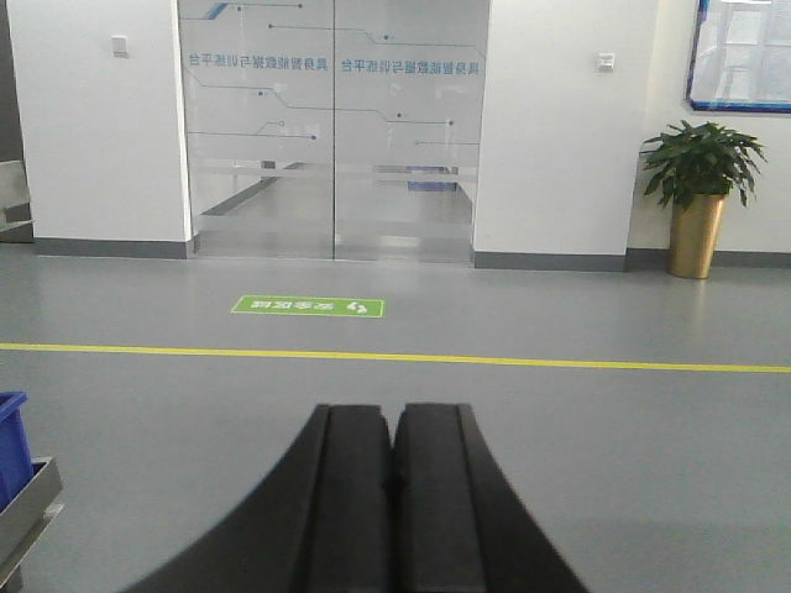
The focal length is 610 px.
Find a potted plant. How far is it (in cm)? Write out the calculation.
Pixel: (705, 159)
Edges: (668, 265), (714, 124)
Span in pixels = √((714 − 668)² + (265 − 124)²) = 148 px
Physical span ≈ 86.5 cm
Depth = focal length × physical span / span in pixels = 610 × 86.5 / 148 = 356.5 cm
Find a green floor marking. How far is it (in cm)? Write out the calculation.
Pixel: (251, 303)
Edges: (236, 303), (385, 308)
Span in pixels = √((385 − 236)² + (308 − 303)²) = 149 px
Physical span ≈ 73.6 cm
Depth = focal length × physical span / span in pixels = 610 × 73.6 / 149 = 301.3 cm
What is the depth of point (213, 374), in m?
2.241
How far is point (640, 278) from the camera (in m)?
3.656
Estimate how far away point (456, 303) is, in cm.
309.9
